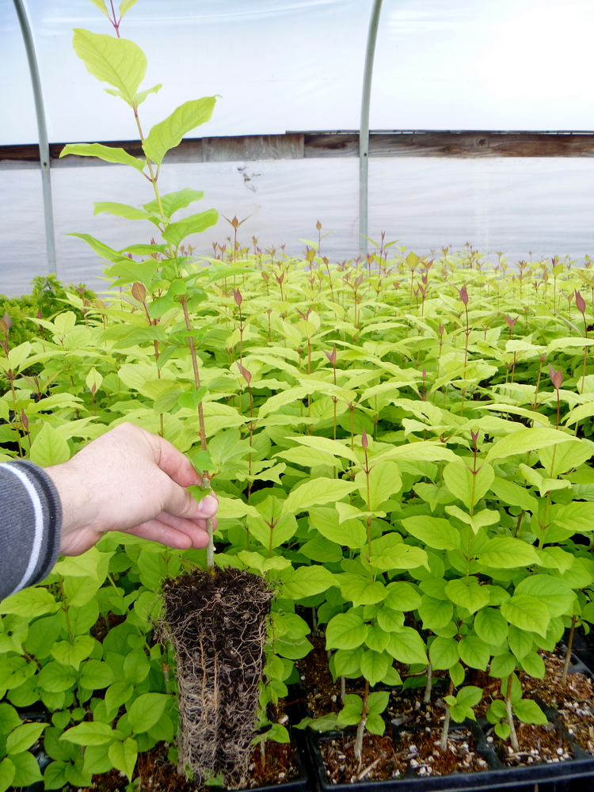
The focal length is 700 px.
the plant stem at (569, 652) distance from viewpoint:
24.6 inches
3D distance between the surface at (17, 674) and the plant stem at (569, 652):
18.2 inches
Distance (the surface at (237, 638), the exposed root at (217, 668)):
0.9 inches
the exposed root at (217, 668) distance to camera:
18.0 inches
the surface at (210, 620) depth from viewpoint:
17.8 inches
the surface at (93, 510) camera depth:
16.2 inches
lens-to-surface at (237, 638) distance:
18.0 inches
